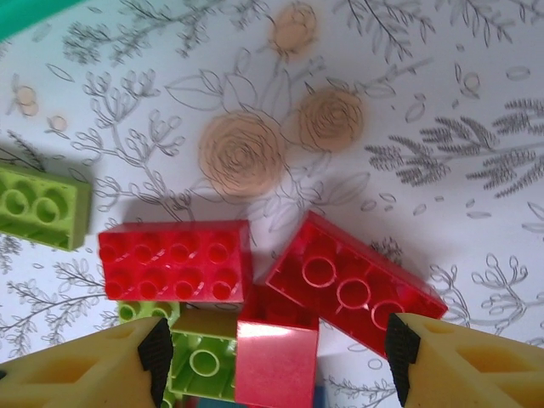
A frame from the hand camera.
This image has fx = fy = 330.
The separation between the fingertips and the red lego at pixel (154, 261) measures 71 mm.
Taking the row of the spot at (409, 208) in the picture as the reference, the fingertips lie below it.
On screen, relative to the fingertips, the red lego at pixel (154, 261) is higher.
